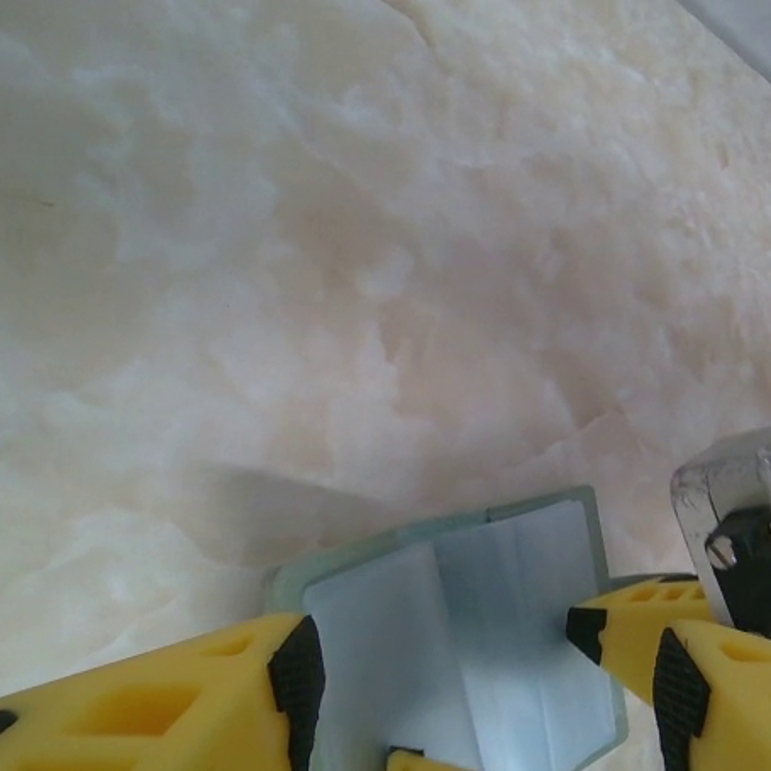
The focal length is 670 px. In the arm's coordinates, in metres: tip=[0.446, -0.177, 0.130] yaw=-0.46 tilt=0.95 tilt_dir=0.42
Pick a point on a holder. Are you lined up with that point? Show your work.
Holder: pixel (460, 622)
Spot straight below the gripper: (202, 604)
Gap right in the image ~ 0.079 m
Gap up in the image ~ -0.008 m
Image right, in the arm's axes = (cos(yaw), sin(yaw)) = (cos(-0.46), sin(-0.46)) = (0.896, -0.444)
Image up, in the arm's axes = (-sin(yaw), cos(yaw)) = (0.444, 0.896)
Move = gap right * image right + gap up * image up = 0.079 * (0.896, -0.444) + (-0.008) * (0.444, 0.896) = (0.067, -0.042) m
Target = tip + move = (0.446, -0.177) + (0.067, -0.042) = (0.513, -0.219) m
Length of the move = sqrt(0.067**2 + (-0.042)**2) = 0.079 m
Lined up (within 0.02 m)? 0.079 >= 0.02, so no
